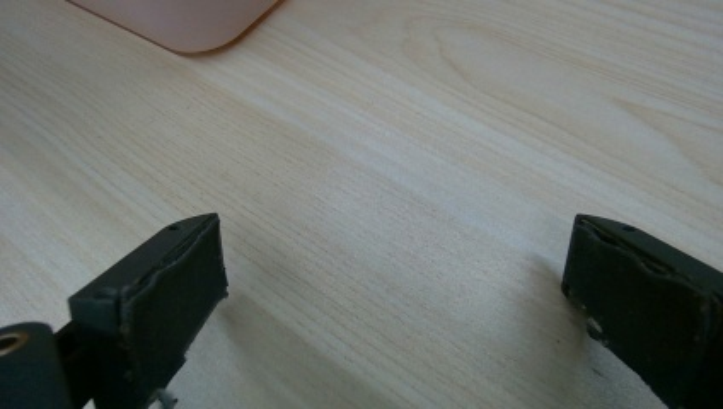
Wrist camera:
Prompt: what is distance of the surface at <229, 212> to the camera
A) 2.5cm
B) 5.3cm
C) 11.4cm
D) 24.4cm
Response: C

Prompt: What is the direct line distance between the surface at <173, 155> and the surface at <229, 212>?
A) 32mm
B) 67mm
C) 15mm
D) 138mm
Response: A

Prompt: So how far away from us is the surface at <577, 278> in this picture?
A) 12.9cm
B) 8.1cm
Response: B

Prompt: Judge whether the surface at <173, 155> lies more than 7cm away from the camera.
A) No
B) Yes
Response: B

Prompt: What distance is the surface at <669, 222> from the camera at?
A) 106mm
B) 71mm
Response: A

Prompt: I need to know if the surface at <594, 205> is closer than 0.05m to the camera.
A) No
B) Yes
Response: A

